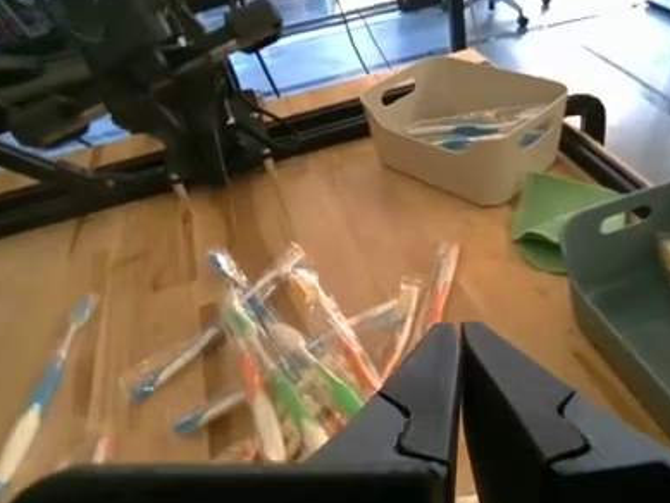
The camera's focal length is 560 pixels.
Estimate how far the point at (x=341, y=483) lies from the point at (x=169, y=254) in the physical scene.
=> 57.8 centimetres
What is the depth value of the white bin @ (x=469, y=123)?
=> 58.7 centimetres
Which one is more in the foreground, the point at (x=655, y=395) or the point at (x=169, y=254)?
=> The point at (x=655, y=395)
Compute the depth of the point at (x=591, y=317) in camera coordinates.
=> 36.5 centimetres
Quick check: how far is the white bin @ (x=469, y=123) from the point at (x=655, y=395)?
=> 35.7 centimetres
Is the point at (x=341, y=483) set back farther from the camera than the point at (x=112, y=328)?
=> No
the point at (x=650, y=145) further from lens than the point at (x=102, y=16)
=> Yes
